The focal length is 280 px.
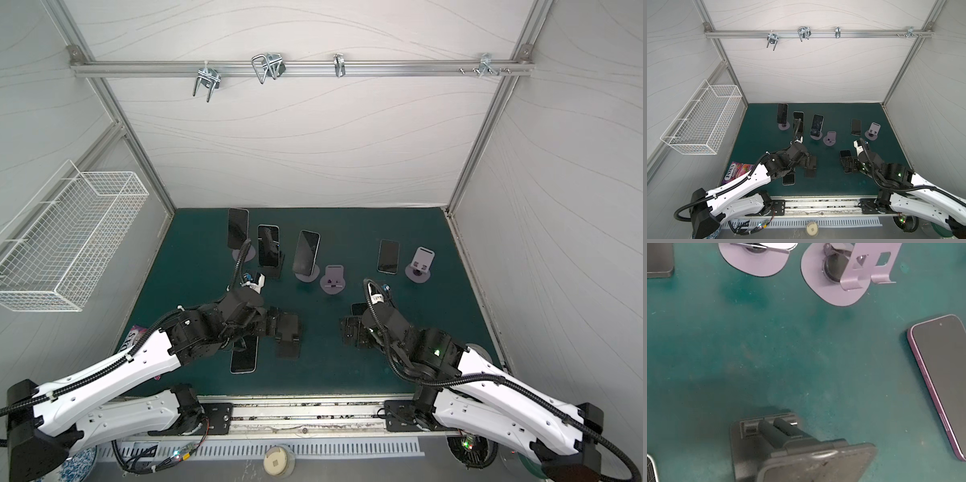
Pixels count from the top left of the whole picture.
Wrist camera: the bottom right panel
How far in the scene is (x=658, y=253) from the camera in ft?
0.86

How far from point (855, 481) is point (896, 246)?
21.6cm

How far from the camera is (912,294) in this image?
0.37 m

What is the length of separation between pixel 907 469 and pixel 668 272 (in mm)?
308

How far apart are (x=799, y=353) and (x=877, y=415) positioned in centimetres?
10.1

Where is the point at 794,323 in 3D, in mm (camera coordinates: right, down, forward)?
(-16, -39, 306)

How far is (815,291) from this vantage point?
1.068 feet

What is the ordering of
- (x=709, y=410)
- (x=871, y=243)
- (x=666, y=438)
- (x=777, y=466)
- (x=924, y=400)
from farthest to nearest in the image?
(x=924, y=400) → (x=871, y=243) → (x=709, y=410) → (x=666, y=438) → (x=777, y=466)

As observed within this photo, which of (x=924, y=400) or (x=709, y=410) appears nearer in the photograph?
(x=709, y=410)

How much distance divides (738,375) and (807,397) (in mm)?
73

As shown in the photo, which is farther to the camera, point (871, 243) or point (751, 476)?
point (871, 243)

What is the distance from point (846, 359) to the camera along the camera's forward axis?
31.6cm

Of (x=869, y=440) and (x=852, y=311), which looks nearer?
(x=869, y=440)

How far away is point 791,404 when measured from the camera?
280 mm

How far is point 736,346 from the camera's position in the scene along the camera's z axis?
0.28 m

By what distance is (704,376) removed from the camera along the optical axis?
0.837ft

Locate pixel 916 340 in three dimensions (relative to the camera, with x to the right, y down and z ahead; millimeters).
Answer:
(119, -22, 344)

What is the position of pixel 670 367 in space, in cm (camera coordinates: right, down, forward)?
(-13.2, 0.4, 24.5)

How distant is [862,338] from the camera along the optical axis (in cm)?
33.1

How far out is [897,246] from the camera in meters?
0.30

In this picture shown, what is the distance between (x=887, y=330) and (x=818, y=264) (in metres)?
0.11

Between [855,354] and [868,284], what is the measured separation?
3.46 inches

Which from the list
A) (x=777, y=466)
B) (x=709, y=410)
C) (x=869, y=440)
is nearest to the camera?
(x=777, y=466)
